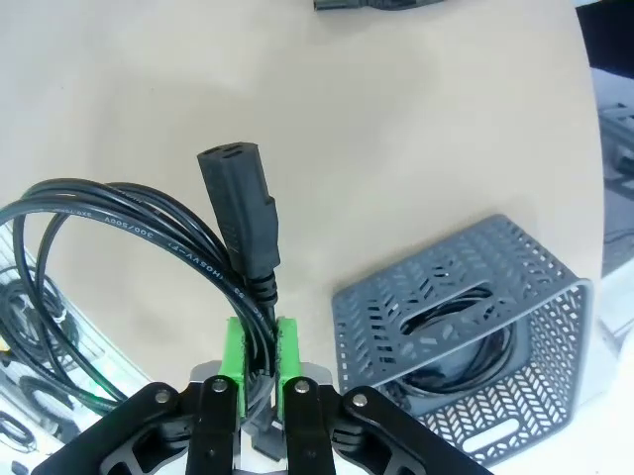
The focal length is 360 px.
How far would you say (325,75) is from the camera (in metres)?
0.249

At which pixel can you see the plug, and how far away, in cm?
[239, 214], 10.9 cm

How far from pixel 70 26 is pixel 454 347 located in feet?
1.257

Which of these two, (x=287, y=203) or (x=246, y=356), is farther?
(x=287, y=203)

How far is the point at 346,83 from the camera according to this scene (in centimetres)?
25.3

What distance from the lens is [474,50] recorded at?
24.2 centimetres

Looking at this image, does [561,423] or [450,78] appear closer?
[450,78]

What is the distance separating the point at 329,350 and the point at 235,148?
329mm

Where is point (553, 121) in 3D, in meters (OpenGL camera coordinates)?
(0.223, 0.119, -0.275)

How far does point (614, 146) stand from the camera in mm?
1163

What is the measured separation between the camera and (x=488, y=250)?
292 mm

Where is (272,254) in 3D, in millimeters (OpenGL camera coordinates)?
(-15, -3, -121)

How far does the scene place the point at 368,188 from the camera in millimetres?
301

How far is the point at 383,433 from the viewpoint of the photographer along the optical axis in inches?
3.29

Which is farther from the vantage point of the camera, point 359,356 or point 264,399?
point 359,356

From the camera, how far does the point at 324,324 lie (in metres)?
0.377

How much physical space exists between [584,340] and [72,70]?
49.9cm

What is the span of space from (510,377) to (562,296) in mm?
246
